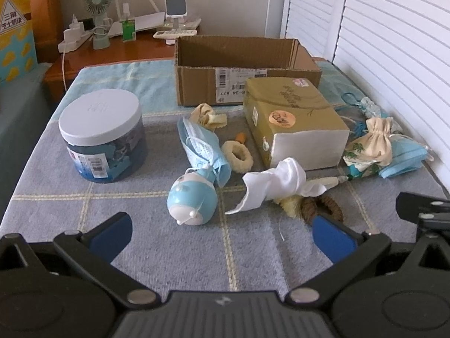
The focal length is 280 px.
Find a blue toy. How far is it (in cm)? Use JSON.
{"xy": [193, 200], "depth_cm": 23.7}
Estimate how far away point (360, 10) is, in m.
0.481
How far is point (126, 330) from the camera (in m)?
0.046
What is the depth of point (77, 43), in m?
0.786
